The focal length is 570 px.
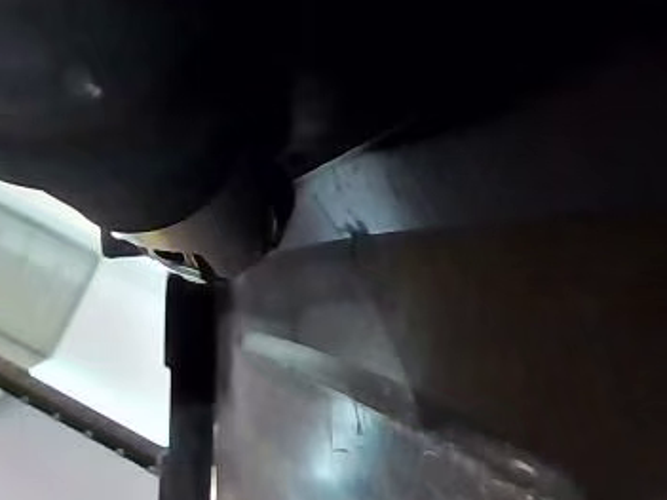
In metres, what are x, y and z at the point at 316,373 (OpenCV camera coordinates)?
(-0.004, 0.026, 0.128)

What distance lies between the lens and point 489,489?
77 millimetres

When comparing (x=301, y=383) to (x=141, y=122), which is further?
(x=301, y=383)

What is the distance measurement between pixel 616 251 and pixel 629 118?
12mm

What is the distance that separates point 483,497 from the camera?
0.078m

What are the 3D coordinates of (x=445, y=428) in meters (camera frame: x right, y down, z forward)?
(0.015, 0.024, 0.085)

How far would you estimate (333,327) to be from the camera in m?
0.119

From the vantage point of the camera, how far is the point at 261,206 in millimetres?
90

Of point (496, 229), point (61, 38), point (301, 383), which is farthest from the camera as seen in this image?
point (301, 383)

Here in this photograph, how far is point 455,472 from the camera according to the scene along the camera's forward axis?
0.083 metres

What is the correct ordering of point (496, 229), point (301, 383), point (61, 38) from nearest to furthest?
1. point (61, 38)
2. point (496, 229)
3. point (301, 383)

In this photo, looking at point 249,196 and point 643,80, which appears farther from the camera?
point 249,196

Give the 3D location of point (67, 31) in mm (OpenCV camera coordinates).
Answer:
(-24, -20, 47)

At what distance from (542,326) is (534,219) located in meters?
0.011

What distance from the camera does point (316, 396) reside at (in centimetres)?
12.8

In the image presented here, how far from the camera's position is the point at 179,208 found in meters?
0.076

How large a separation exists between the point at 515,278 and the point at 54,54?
5.4cm

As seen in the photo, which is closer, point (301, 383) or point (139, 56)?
point (139, 56)

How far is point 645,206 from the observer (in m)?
0.053

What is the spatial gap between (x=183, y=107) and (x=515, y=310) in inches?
1.73

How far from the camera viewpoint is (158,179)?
7.0cm

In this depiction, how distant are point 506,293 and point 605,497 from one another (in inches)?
0.85
